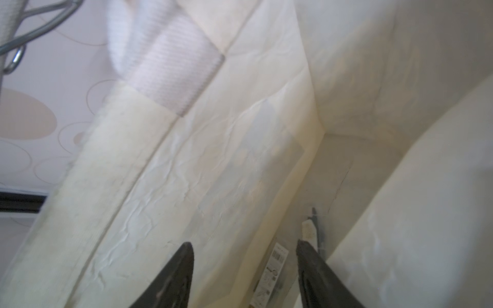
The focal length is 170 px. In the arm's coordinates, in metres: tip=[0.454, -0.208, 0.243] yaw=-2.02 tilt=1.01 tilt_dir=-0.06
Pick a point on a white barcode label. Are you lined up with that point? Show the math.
White barcode label: pixel (262, 293)
Where the gripper would land if lowered vertically: (319, 241)
Error right in the image ≈ -0.097 m
Error up in the image ≈ -0.071 m
Image right, in the arm's axes = (cos(yaw), sin(yaw)) = (cos(-2.02), sin(-2.02)) = (-0.434, -0.901)
Image up, in the arm's axes = (-sin(yaw), cos(yaw)) = (0.901, -0.434)
Move = error right × image right + error up × image up = -0.097 × (-0.434, -0.901) + (-0.071) × (0.901, -0.434) = (-0.022, 0.118) m
New position = tip + move = (0.454, -0.208) + (-0.022, 0.118) = (0.432, -0.090) m
Length of the move = √((-0.022)² + 0.118²) = 0.120 m
Lined up (within 0.02 m)? 0.120 ≥ 0.02, so no
